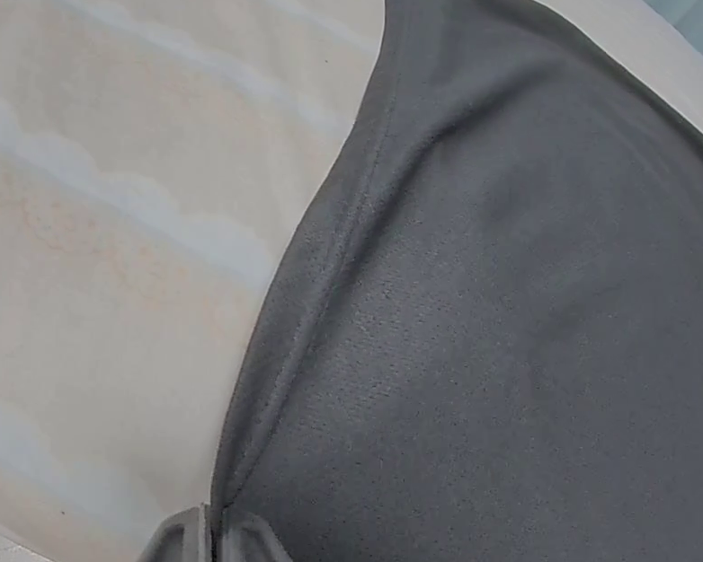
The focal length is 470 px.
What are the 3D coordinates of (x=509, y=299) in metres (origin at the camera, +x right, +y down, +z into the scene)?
(0.057, 0.006, 0.171)

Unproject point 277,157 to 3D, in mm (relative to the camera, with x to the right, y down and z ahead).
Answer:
(-25, -43, 159)

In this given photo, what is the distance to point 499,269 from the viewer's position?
17.6 centimetres

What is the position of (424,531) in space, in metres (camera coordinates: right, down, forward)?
(0.023, 0.067, 0.121)

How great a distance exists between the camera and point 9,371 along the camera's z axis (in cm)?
9.1

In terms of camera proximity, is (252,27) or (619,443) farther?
(252,27)

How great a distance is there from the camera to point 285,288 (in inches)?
5.26

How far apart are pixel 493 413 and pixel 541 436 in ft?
0.073

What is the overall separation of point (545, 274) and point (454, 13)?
19.1cm

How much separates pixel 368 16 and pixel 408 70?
0.054m

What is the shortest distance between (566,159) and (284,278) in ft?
0.595

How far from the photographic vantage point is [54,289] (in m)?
0.102

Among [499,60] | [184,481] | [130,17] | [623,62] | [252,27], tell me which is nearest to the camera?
[184,481]

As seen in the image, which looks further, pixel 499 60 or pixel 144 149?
pixel 499 60

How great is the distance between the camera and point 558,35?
0.335 meters

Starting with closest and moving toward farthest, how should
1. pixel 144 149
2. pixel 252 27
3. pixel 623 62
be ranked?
pixel 144 149, pixel 252 27, pixel 623 62

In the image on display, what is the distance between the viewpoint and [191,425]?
106mm

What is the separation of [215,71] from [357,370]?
12.4cm

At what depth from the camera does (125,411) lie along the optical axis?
100mm

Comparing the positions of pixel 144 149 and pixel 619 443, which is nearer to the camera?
pixel 144 149

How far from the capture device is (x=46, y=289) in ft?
0.333

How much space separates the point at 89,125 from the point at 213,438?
10.5 cm

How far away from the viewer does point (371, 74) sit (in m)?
0.215
